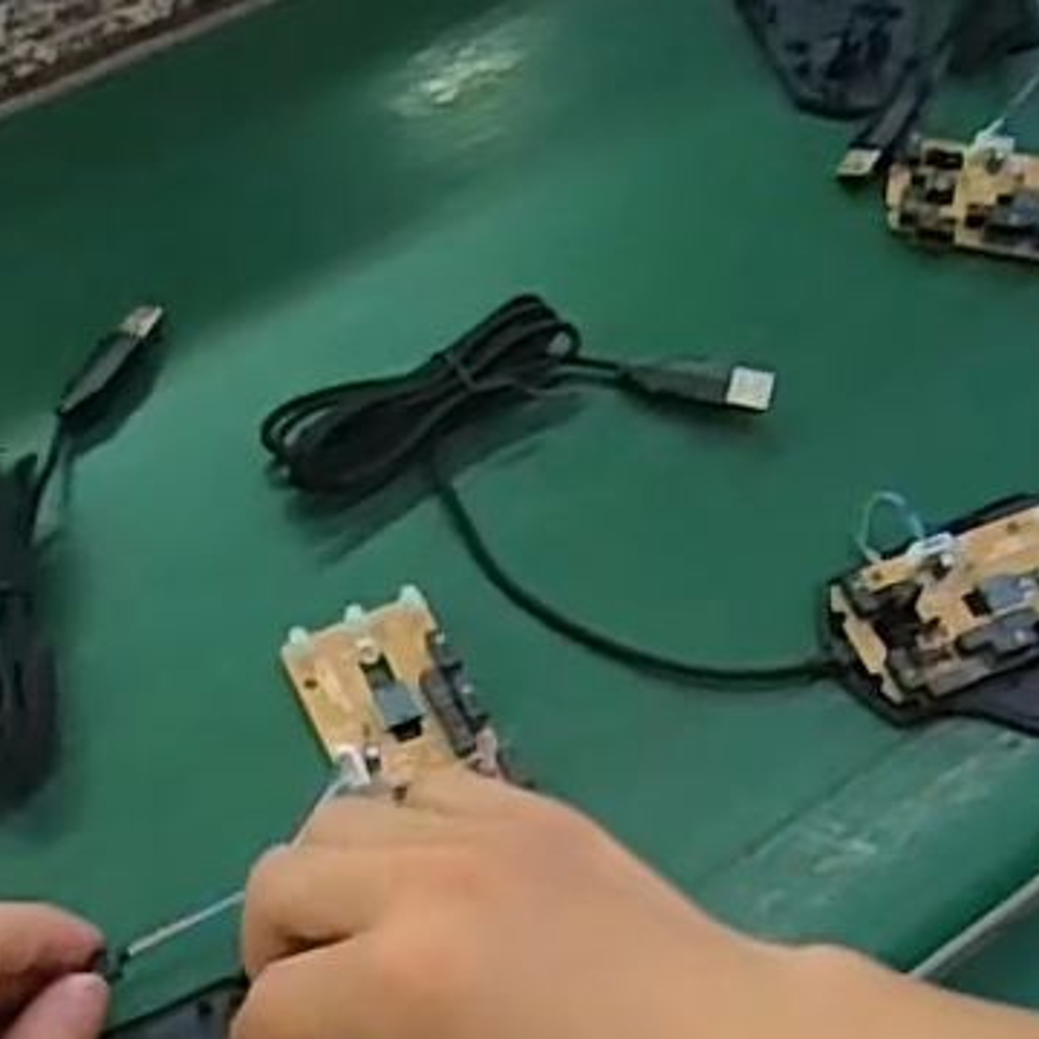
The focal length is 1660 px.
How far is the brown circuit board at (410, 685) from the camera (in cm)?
47.1
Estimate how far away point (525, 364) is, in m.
0.50
